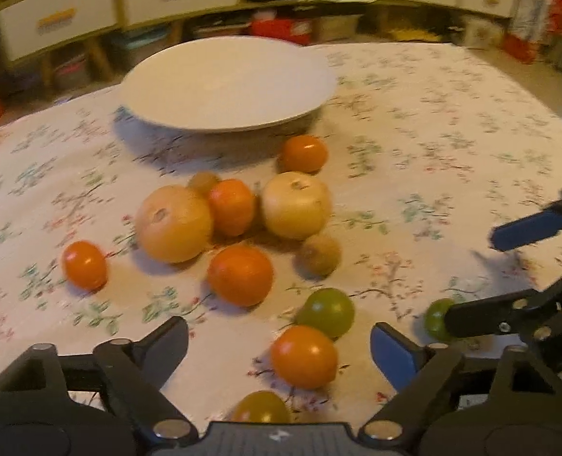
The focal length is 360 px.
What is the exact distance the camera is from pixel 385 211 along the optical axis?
276mm

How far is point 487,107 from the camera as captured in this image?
15.86 inches

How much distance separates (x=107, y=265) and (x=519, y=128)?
18.88 inches

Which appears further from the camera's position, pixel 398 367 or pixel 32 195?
pixel 32 195

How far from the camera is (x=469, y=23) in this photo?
1342mm

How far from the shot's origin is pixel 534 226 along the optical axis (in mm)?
198

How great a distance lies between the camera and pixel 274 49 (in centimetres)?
39.1

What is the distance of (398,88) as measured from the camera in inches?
15.88

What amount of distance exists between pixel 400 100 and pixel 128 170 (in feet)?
1.000

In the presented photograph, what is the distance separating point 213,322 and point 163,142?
17.9cm

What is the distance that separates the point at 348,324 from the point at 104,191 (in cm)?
22.0

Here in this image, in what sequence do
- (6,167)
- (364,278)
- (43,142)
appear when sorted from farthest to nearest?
(43,142)
(6,167)
(364,278)

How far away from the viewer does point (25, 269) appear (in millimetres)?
220

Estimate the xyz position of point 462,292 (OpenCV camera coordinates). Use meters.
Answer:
(0.127, 0.044, 0.225)

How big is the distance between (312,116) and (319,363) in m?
0.250

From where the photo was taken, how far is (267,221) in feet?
0.762

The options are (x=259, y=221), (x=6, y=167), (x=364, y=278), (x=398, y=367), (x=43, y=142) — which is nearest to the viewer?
(x=398, y=367)

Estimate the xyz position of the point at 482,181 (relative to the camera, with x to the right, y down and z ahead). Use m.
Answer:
(0.191, -0.046, 0.300)

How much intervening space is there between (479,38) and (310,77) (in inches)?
65.40

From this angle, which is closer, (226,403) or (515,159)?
(226,403)

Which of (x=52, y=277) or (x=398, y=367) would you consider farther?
(x=52, y=277)

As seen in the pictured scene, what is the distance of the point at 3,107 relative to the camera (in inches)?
38.40

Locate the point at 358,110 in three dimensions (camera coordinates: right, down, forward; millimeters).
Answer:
(82, -126, 362)
